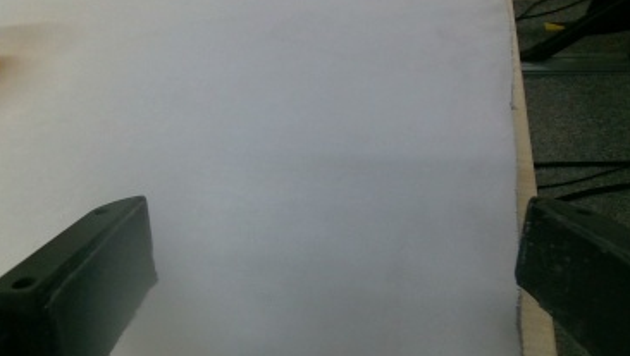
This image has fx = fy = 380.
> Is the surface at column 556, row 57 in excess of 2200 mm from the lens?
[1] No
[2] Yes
[1]
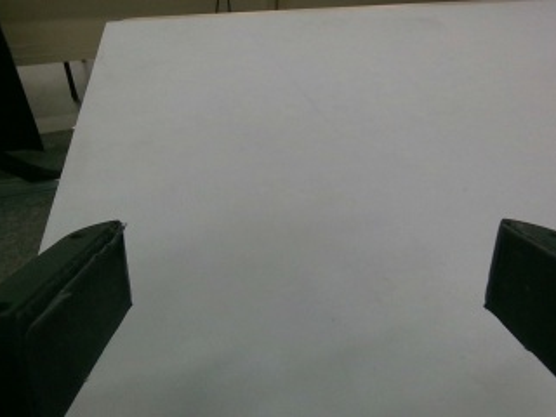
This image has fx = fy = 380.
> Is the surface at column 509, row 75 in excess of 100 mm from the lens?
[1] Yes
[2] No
[1]
